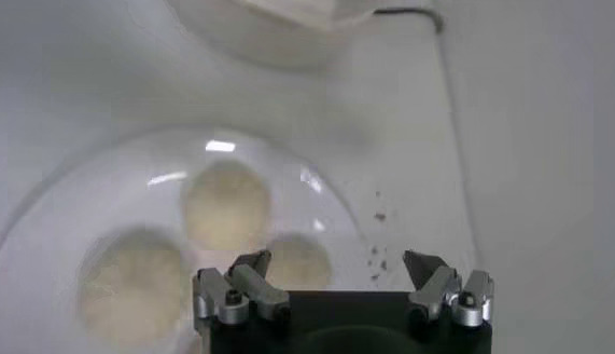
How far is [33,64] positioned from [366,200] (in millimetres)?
360

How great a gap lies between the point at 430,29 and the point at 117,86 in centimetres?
46.6

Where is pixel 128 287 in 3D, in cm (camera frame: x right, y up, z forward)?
(-15.2, -9.4, 30.9)

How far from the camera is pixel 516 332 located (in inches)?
16.60

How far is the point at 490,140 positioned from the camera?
18.76 inches

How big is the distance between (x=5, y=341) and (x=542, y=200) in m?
0.521

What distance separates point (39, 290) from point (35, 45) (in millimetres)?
219

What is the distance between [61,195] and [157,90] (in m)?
0.136

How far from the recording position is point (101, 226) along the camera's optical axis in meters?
0.309

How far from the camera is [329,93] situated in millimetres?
455

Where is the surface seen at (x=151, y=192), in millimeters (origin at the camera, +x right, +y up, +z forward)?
(-143, -14, 332)

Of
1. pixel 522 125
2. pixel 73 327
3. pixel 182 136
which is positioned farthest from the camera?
pixel 522 125

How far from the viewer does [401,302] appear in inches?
6.22

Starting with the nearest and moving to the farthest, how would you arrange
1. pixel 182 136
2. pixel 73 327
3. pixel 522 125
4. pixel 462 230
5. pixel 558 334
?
pixel 73 327 < pixel 182 136 < pixel 558 334 < pixel 522 125 < pixel 462 230

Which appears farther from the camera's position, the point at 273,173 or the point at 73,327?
the point at 273,173

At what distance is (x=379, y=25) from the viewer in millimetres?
528

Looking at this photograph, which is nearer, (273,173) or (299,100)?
(273,173)

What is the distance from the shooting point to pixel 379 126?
473 millimetres

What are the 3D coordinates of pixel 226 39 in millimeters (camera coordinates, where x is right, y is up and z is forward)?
(-94, 160, 418)

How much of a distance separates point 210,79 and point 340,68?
17.5cm

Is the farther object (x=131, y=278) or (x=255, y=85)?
(x=255, y=85)

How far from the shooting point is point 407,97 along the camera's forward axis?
50.9 centimetres

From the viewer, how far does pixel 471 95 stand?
51.0cm
